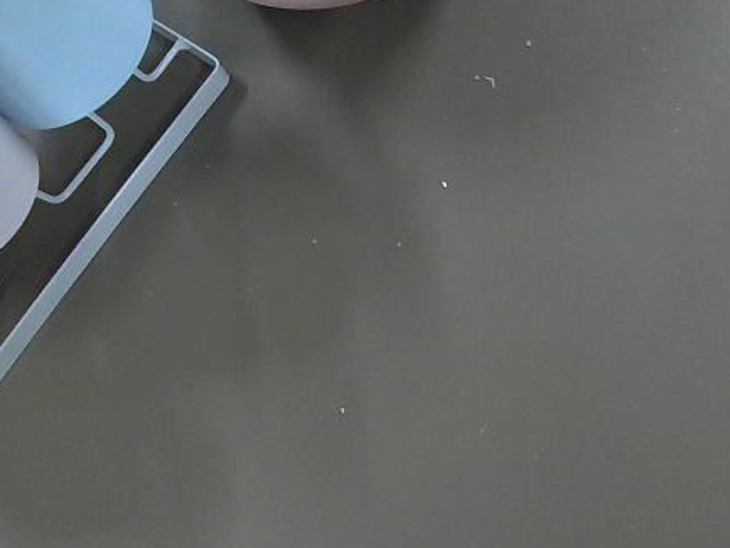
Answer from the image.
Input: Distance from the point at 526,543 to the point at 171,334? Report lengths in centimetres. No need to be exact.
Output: About 18 cm
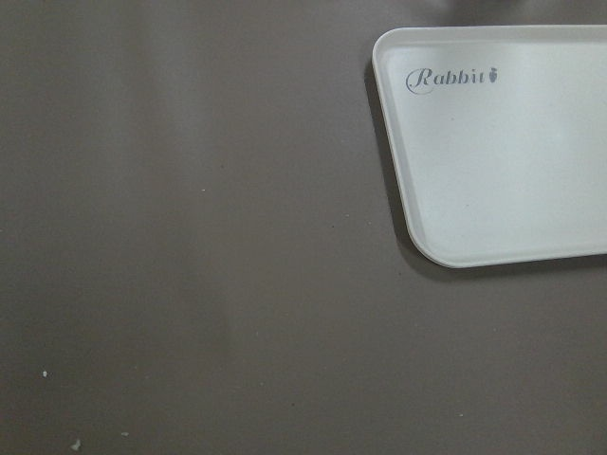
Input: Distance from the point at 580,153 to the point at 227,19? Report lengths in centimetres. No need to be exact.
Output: About 32 cm
